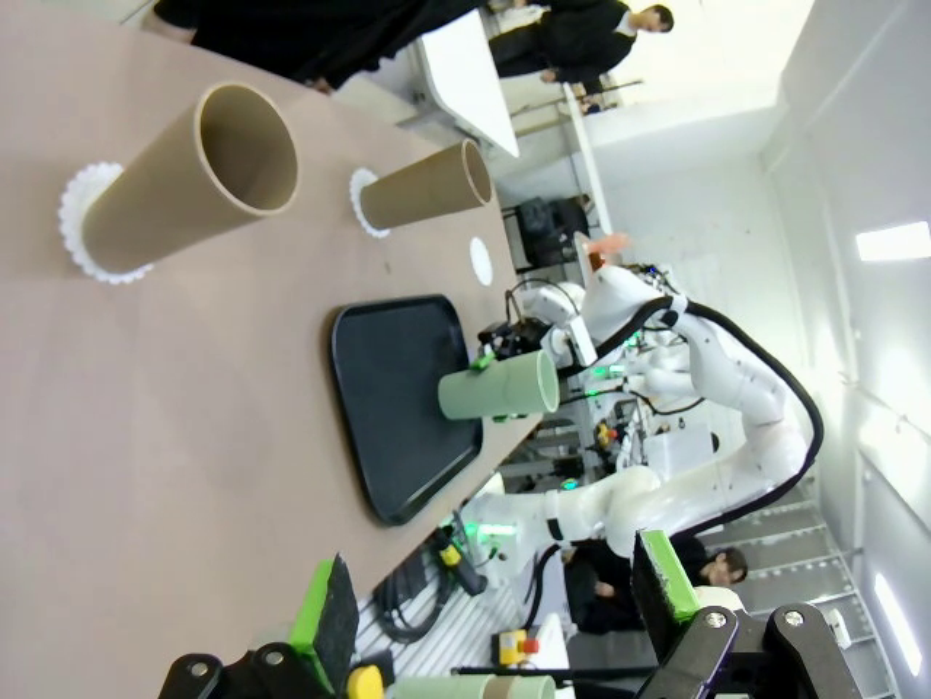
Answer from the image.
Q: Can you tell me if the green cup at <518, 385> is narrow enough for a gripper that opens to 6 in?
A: yes
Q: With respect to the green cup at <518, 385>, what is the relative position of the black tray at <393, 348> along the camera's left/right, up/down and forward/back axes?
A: 6.5 in left / 1.9 in up / 1.7 in back
